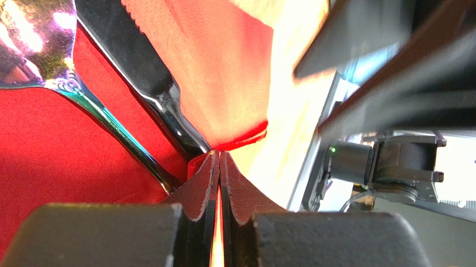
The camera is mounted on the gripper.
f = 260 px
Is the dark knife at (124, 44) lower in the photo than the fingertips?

no

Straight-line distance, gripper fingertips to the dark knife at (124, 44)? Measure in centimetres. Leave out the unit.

7.8

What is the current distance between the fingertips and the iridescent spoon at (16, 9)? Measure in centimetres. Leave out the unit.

10.8

